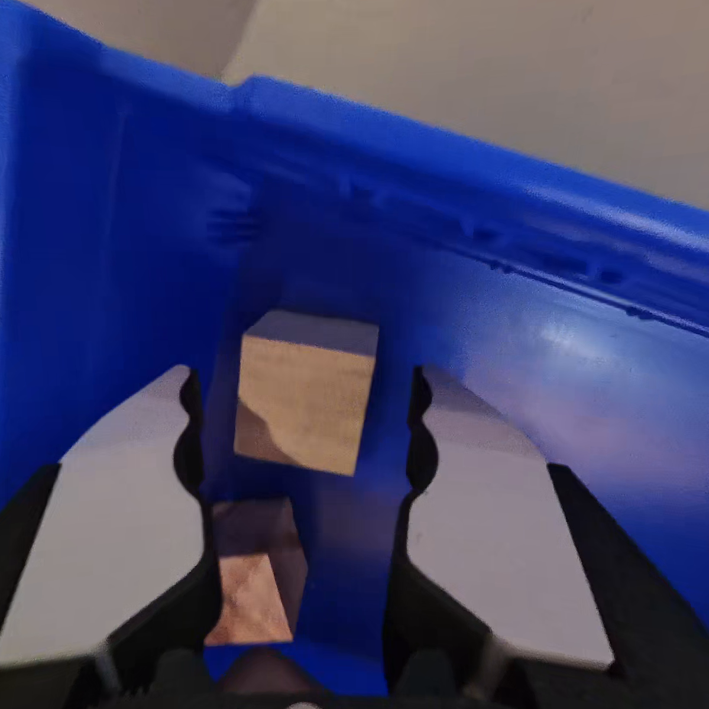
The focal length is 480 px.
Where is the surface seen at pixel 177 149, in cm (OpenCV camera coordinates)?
(-3.9, -4.3, 10.5)

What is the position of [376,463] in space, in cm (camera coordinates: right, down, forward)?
(0.8, 4.5, 18.6)

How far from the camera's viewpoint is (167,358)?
13.7 cm

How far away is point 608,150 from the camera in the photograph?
0.516ft

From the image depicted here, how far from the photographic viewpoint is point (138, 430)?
3.69 inches

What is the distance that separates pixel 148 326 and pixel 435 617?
95 millimetres

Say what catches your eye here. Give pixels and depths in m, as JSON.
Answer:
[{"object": "blue bin", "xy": [87, 265], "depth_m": 0.089}]

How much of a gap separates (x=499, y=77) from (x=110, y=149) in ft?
0.384

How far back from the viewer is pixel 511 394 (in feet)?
0.578

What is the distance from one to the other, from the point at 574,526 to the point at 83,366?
99 millimetres

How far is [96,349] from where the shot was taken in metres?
0.100

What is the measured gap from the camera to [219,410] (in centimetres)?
18.3

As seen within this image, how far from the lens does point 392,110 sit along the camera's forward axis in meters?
0.157

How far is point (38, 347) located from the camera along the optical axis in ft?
0.271
